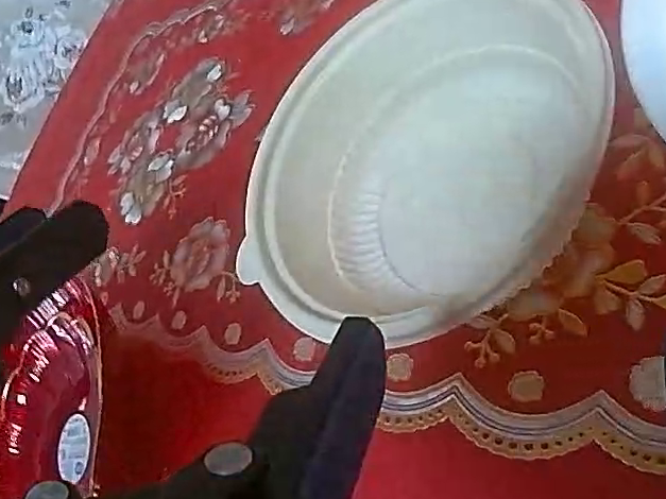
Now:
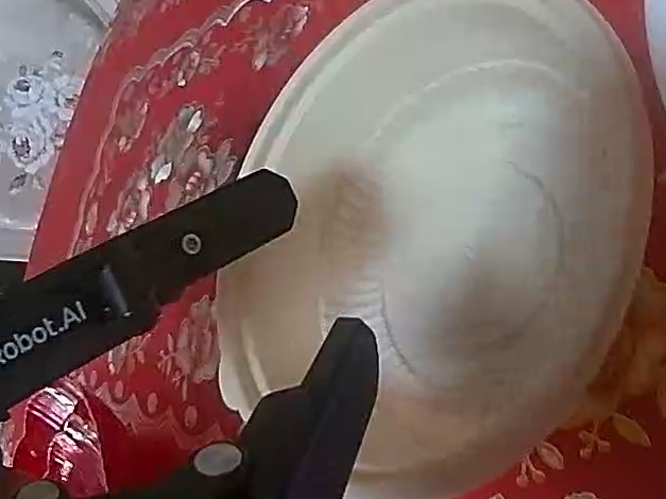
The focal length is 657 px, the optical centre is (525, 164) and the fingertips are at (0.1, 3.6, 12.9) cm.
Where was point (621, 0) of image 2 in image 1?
[605, 13]
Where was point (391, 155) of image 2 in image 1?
[401, 114]
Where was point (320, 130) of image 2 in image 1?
[341, 89]
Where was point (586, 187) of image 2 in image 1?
[561, 148]
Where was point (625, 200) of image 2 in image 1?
[588, 158]
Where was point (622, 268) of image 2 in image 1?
[579, 205]
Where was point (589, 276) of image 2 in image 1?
[553, 213]
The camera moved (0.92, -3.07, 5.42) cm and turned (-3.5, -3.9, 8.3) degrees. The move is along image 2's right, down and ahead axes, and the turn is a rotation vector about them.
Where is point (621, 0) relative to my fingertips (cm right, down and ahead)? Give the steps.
Same point in image 1: (605, 13)
Lens distortion: small
Corrected for the turn = (605, 13) rotated by (3.5, 3.9, -8.3) degrees = (626, -45)
Shift in y = -45 - 0 = -45 px
Pixels from centre = -45 - 164 = -209 px
Depth = (focal length * move down - pixels from centre * move ahead) / shift = (657 * (-3.07) - (-209) * 5.42) / (-45) = (-2016.99 - (-1132.78)) / (-45) = -884.21 / (-45) = 19.6 cm
Right of the camera: about 3.0 cm
Down from the camera: about -5.0 cm
From the fingertips = (right, down, depth) - fingertips = (3.0, -5.0, 19.6) - (0.1, 3.6, 12.9) = (2.9, -8.6, 6.7) cm
Would closing now pinch that exact spot? no
